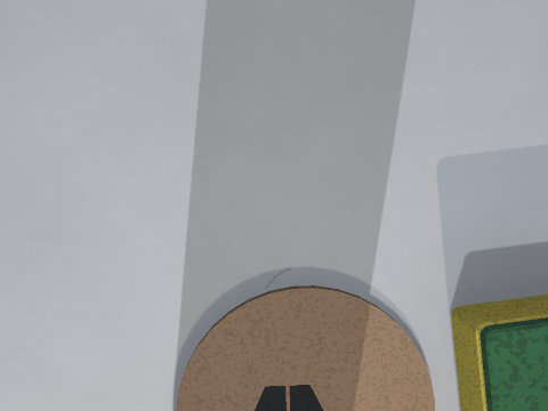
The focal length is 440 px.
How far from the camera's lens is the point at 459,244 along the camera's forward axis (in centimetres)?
17.2

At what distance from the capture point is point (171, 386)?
173 millimetres

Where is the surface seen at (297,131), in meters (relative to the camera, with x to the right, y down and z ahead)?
(0.009, -0.028, 0.168)

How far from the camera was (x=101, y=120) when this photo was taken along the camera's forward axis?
6.56 inches

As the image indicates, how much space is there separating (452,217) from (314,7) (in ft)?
0.317

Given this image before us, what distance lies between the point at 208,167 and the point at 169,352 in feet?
0.241

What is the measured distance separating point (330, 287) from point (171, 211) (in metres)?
0.068

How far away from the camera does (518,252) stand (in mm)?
172

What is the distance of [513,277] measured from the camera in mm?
173

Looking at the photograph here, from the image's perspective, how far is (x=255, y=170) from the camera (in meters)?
0.169

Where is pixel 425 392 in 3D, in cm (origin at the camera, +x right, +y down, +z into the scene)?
(5.9, 7.3, 17.0)

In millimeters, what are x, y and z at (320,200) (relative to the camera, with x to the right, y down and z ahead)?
(18, -2, 170)

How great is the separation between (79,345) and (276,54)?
135mm

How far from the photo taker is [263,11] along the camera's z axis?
166mm

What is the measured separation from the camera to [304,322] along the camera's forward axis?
6.62 inches

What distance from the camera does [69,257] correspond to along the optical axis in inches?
6.66
